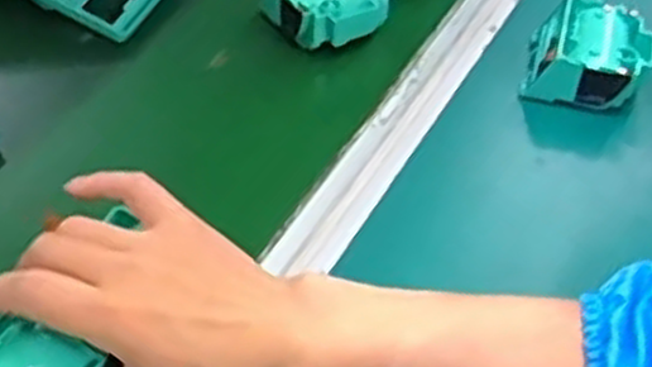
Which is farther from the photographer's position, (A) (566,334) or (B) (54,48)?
(B) (54,48)

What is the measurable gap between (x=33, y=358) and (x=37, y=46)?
12.25 inches

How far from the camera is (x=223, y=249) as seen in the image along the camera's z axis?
1.616ft

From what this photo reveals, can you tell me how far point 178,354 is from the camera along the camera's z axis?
1.485 ft

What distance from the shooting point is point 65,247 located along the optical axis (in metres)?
0.473

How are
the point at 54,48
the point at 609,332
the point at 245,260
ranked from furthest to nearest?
the point at 54,48
the point at 245,260
the point at 609,332

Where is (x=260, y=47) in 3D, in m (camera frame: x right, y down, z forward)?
(-0.047, -0.098, 0.709)

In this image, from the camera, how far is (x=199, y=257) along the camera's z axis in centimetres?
47.7

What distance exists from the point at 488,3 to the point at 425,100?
132mm

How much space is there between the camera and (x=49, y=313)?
44.9cm

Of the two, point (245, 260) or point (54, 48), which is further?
point (54, 48)

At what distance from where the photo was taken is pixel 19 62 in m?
0.713

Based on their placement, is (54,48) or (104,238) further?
(54,48)

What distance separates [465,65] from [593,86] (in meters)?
0.097

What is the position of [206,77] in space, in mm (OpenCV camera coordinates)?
(-84, -75, 698)

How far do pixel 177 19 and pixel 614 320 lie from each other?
0.407 meters

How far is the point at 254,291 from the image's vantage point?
18.86 inches

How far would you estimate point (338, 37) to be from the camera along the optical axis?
689 mm

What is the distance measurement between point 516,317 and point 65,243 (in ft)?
0.710

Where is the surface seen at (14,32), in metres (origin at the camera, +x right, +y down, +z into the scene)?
(-0.226, -0.110, 0.725)

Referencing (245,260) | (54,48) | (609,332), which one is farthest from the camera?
(54,48)

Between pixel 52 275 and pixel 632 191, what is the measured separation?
38.9 centimetres

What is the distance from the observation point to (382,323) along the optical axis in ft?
1.527
